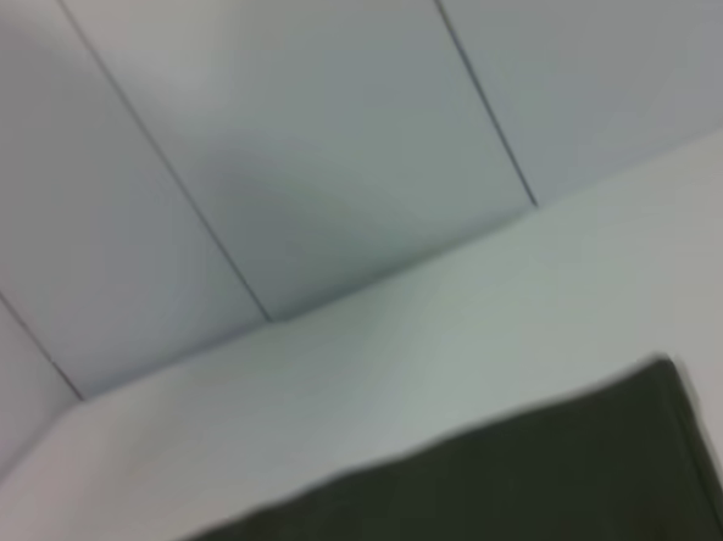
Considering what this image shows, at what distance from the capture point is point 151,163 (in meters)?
0.941

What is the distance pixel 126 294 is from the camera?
1.050 m

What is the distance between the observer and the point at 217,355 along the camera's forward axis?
1015 millimetres

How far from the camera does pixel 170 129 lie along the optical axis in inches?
35.93

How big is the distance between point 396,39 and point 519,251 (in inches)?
10.43

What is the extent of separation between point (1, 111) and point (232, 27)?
34.4 cm

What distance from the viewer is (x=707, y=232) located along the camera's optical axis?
2.037 feet

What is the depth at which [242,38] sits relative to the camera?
0.837 metres

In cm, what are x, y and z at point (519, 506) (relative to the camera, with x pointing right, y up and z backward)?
(9.4, -14.0, -44.1)

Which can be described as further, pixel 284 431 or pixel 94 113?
pixel 94 113

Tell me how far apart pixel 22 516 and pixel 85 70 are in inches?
20.90

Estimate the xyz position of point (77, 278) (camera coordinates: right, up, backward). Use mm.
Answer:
(-402, -11, -1057)

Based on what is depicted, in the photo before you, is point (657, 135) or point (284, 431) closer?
point (284, 431)

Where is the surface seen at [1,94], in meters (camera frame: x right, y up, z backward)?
(-0.453, 0.222, -0.945)

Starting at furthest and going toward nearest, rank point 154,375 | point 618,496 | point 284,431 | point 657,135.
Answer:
1. point 154,375
2. point 657,135
3. point 284,431
4. point 618,496

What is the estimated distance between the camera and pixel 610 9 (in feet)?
2.452

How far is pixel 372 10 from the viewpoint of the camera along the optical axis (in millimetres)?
791

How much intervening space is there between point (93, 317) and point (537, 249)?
66.1cm

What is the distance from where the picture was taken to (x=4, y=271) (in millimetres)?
1082

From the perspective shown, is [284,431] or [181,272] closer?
[284,431]

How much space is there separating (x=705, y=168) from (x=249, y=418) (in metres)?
0.524

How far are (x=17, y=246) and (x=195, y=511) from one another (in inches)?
22.72

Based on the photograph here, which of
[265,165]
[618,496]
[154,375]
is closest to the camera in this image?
[618,496]
